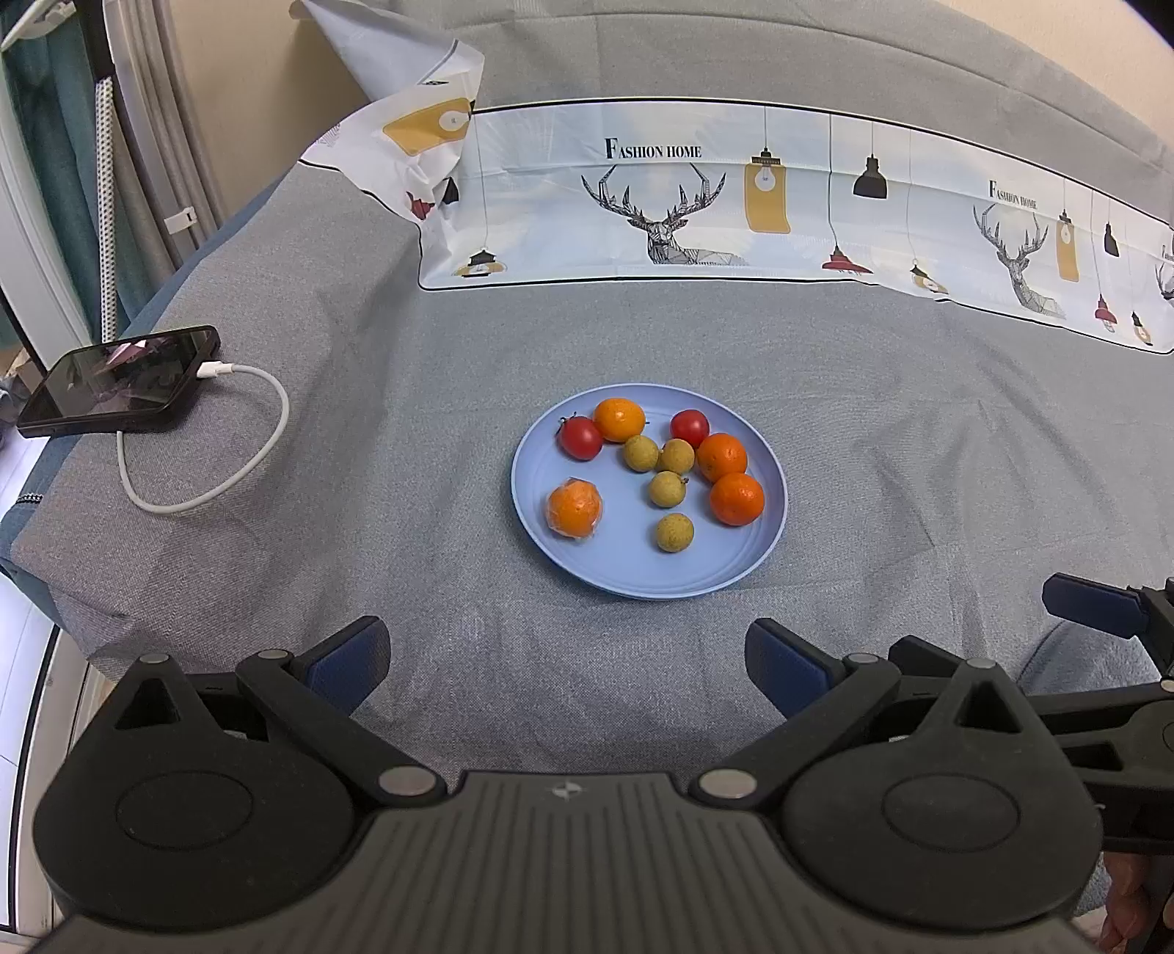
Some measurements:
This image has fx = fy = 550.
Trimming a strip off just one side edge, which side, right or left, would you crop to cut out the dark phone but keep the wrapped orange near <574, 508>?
left

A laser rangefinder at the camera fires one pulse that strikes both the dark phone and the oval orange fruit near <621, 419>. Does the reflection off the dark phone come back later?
no

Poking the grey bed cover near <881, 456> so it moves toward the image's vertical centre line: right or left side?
right

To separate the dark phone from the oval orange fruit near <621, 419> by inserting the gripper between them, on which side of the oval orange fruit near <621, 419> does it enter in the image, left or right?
left

